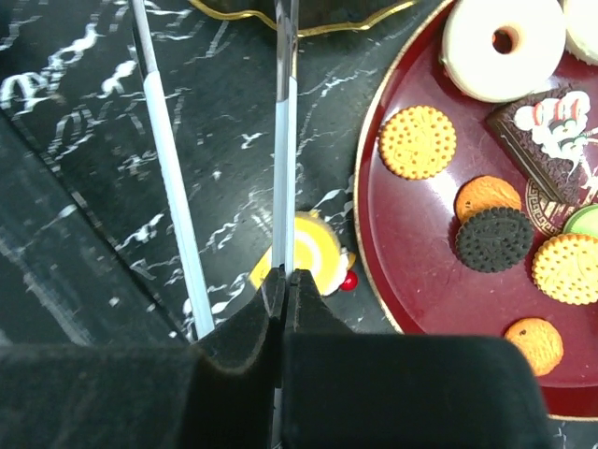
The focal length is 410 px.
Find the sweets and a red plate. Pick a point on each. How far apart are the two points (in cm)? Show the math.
Sweets: at (576, 267), depth ≈ 25.7 cm
Red plate: at (409, 243), depth ≈ 28.2 cm
Difference in the image plane ≈ 10.2 cm
Depth difference = 28.2 - 25.7 = 2.5 cm
Straight-line distance = sqrt(difference in the image plane^2 + depth difference^2) = sqrt(10.2^2 + 2.5^2) = 10.5 cm
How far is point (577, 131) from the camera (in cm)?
22.7
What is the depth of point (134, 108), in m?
0.287
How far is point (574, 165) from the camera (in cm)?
23.3
